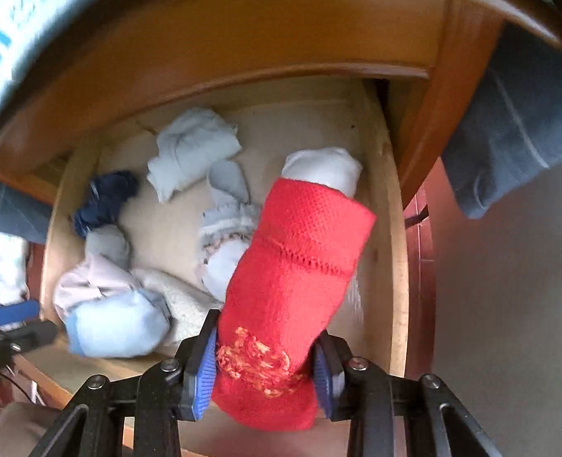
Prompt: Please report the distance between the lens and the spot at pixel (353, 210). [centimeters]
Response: 9.5 centimeters

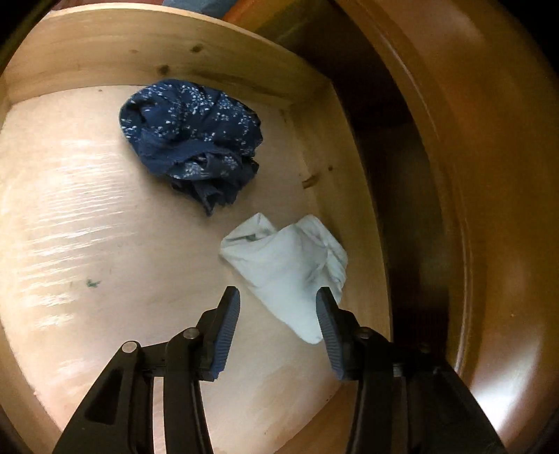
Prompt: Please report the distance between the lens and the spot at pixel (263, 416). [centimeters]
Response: 13.7 centimeters

